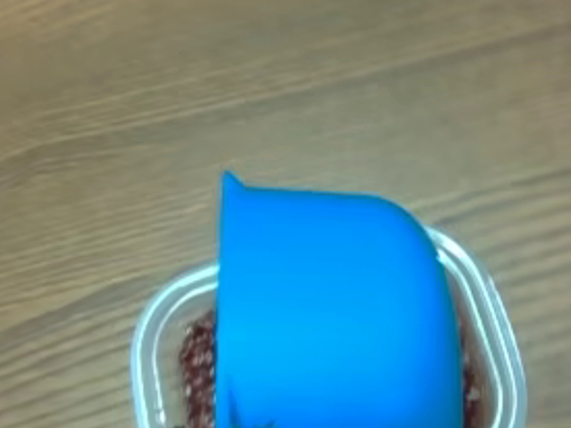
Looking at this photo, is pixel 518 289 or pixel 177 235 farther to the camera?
pixel 177 235

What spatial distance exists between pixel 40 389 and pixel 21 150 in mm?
151

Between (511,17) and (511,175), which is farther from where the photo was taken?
(511,17)

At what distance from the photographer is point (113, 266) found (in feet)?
1.264

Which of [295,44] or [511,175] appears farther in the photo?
[295,44]

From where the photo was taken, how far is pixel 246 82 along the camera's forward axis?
0.411m

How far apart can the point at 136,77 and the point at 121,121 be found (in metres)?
0.031

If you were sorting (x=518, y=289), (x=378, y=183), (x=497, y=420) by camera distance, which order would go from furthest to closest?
(x=378, y=183)
(x=518, y=289)
(x=497, y=420)

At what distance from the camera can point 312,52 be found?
1.349ft

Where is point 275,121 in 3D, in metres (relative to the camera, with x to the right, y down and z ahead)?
(-0.007, -0.054, 0.400)

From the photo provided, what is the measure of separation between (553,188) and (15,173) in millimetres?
315

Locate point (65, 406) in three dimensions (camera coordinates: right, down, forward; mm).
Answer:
(-122, 107, 363)

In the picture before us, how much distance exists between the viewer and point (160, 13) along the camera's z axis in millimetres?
436

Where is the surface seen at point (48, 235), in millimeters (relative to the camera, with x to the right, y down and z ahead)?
(-143, 13, 397)

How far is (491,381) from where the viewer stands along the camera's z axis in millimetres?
279

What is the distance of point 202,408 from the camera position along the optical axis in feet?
1.029

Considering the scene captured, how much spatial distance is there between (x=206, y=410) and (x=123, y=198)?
145 mm

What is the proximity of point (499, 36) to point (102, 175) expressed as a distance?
0.247 m

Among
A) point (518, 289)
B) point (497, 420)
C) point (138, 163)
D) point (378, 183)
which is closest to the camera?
point (497, 420)

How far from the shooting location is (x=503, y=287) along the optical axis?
352 millimetres

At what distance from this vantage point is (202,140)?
0.403 meters

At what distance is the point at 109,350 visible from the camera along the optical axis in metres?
0.370

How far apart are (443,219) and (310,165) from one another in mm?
79
